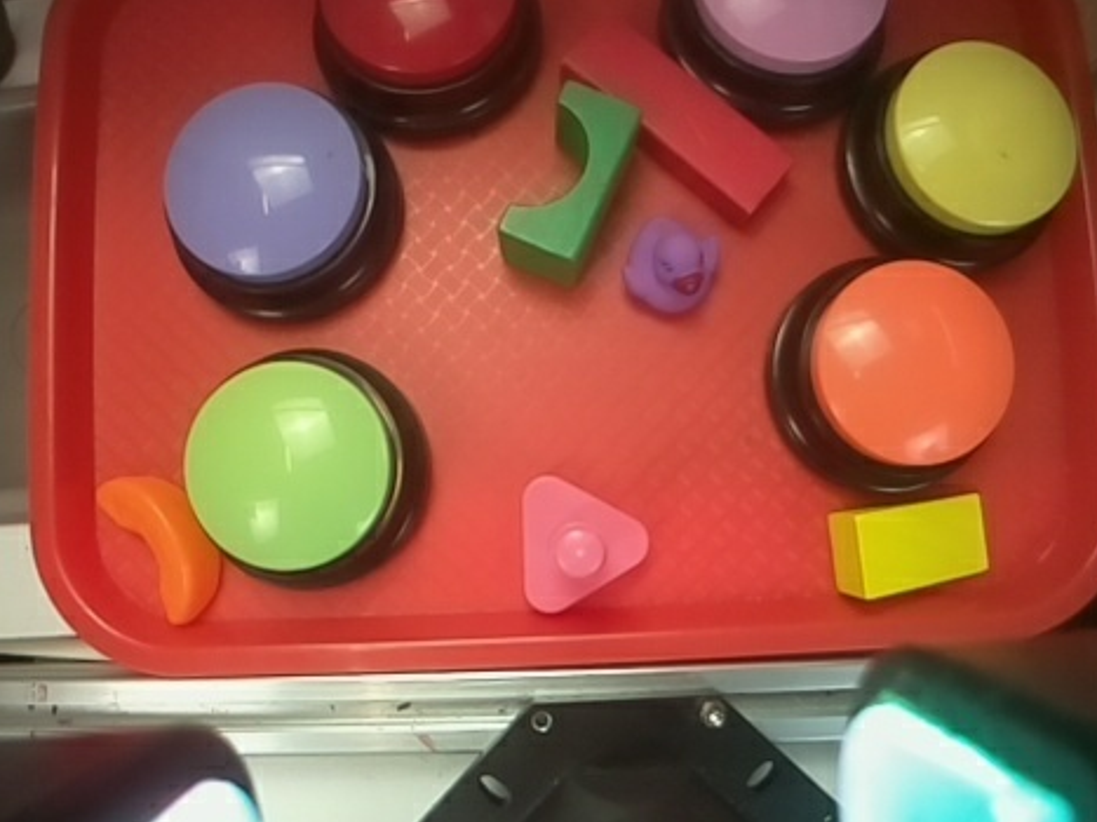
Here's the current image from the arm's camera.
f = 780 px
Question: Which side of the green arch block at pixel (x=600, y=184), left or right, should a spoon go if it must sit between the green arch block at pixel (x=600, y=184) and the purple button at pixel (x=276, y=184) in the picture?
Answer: left

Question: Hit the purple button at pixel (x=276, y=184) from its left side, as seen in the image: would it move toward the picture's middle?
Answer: yes

